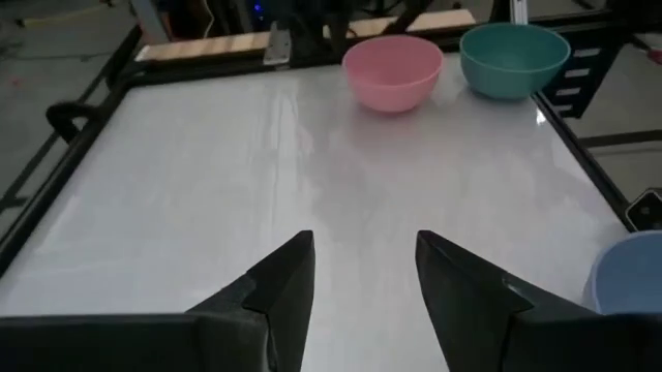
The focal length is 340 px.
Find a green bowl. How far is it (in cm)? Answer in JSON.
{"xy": [515, 55], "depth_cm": 54.5}
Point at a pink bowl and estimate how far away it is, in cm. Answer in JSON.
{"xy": [391, 63], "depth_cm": 55.5}
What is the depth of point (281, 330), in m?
0.068
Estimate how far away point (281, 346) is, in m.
0.068
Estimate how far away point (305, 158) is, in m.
0.486
